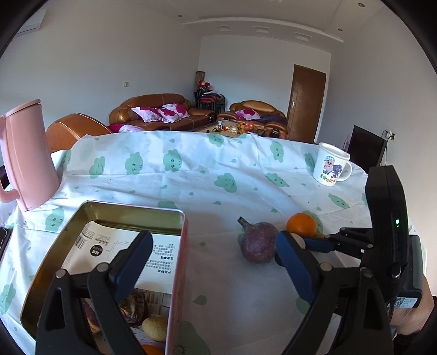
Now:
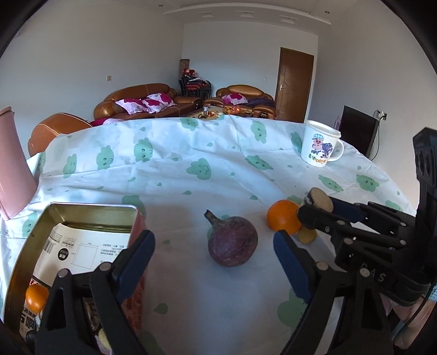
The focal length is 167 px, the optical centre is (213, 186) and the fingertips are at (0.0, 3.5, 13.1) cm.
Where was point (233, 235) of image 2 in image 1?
[262, 234]
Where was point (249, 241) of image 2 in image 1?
[274, 238]
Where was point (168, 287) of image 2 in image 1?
[206, 282]
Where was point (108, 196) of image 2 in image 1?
[142, 200]
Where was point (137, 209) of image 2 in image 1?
[184, 214]
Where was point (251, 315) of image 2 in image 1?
[276, 305]
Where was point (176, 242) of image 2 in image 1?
[210, 244]
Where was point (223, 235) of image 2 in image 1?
[254, 234]
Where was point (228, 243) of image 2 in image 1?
[258, 241]
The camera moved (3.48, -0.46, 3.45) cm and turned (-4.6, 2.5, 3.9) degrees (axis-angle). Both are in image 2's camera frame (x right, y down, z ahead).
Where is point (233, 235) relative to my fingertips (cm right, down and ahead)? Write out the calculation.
Same point in image 1: (262, 234)
Lens distortion: too large to triangulate
Estimated depth ≈ 13.9 cm
Right of the camera = (x − centre x) × depth / focal length = (233 − 213) × 13.9 / 167 = 1.7 cm
Down from the camera = (y − centre y) × depth / focal length = (235 − 186) × 13.9 / 167 = 4.1 cm
Offset = (right, down, depth) − fingertips = (1.7, 4.1, 13.9) − (0.0, 3.5, 13.1) = (1.7, 0.6, 0.8) cm
Between the fingers? maybe
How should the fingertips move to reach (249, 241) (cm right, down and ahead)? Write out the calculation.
Same point in image 1: (274, 238)
Lens distortion: too large to triangulate
Estimated depth ≈ 13.9 cm
Right of the camera ≈ 3.1 cm
Down from the camera ≈ 4.8 cm
Offset = (right, down, depth) − fingertips = (3.1, 4.8, 13.9) − (0.0, 3.5, 13.1) = (3.1, 1.3, 0.8) cm
Between the fingers? maybe
